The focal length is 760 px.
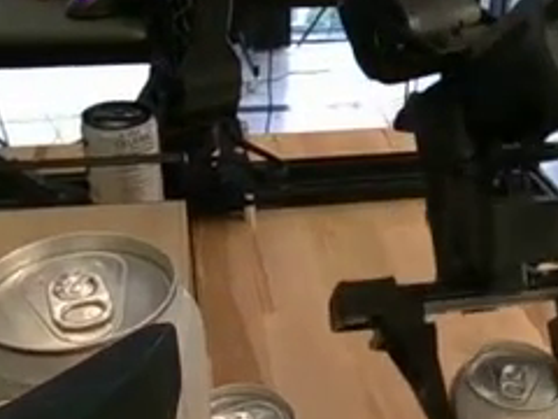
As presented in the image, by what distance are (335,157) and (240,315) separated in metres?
0.287

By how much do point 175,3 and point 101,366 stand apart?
2.047 ft

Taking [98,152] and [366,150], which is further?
[366,150]

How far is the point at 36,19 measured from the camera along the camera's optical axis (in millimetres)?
1129

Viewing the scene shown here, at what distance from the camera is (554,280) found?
40.5 centimetres

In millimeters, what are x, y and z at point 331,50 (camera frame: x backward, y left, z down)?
(-3683, -265, -775)

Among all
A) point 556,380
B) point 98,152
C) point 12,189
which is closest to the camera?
point 556,380

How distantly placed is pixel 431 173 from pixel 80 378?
35.4 centimetres

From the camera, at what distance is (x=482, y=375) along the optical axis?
0.399m

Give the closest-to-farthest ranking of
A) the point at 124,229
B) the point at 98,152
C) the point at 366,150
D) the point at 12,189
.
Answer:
the point at 124,229, the point at 98,152, the point at 12,189, the point at 366,150

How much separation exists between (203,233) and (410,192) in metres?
0.228

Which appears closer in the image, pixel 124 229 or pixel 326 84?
pixel 124 229

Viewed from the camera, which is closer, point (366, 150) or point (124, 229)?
point (124, 229)

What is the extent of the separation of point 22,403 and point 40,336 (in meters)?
0.121

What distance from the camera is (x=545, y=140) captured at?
0.381 meters

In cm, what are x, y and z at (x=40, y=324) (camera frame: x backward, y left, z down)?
(-20.1, 6.0, 3.0)

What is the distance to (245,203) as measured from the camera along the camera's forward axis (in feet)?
2.539

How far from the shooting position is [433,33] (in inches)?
16.22

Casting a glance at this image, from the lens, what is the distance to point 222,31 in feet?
2.214

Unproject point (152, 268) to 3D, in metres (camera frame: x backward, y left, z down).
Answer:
(-0.224, 0.036, 0.017)

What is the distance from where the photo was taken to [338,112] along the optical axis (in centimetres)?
308.0

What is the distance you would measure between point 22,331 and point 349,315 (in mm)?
218

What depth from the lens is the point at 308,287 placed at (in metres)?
0.667
